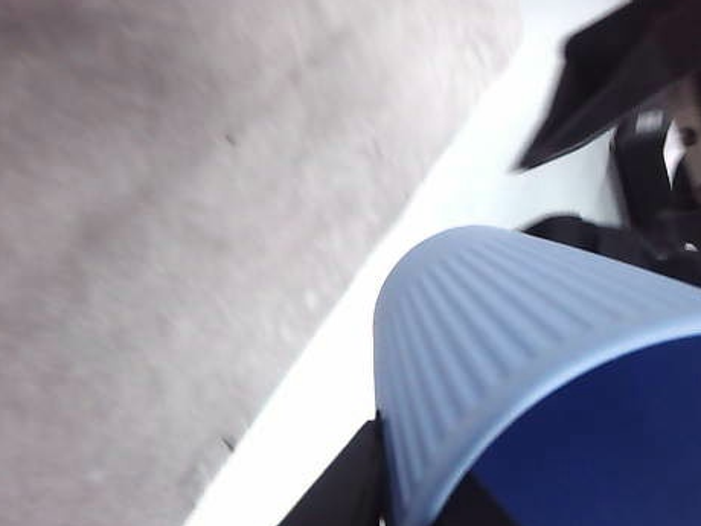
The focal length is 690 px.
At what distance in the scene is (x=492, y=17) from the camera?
0.70 metres

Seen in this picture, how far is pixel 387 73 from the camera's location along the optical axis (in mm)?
521

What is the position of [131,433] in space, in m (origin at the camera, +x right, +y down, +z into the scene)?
(-0.096, 0.075, 0.311)

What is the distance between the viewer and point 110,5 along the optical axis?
0.33m

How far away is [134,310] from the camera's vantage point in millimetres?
319

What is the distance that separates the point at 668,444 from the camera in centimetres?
14.8

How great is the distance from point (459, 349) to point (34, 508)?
23.3 cm

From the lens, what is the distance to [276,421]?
15.15 inches

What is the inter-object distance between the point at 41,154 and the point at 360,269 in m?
0.22

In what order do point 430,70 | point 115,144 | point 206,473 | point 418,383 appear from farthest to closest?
point 430,70, point 206,473, point 115,144, point 418,383

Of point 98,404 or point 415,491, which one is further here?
point 98,404

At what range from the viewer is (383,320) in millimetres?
153

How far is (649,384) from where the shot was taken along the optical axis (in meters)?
0.15

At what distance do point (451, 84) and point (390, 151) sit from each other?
13.3 cm

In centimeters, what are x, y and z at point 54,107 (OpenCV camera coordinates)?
(-12.3, -6.4, 29.9)

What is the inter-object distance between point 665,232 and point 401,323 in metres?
0.23

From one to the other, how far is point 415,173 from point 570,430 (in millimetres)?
389

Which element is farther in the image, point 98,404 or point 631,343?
point 98,404

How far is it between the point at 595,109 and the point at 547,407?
5.59 inches

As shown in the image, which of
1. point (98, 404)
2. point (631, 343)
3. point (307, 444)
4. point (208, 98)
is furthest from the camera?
point (307, 444)

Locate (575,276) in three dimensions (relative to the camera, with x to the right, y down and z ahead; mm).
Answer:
(37, 2, 111)

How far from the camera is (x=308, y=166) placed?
432 millimetres

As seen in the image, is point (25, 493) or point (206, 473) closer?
point (25, 493)
